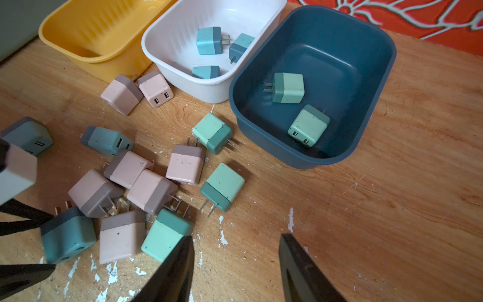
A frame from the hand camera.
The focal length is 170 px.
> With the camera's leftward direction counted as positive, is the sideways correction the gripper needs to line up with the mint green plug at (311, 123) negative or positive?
negative
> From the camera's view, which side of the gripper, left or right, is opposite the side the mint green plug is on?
left
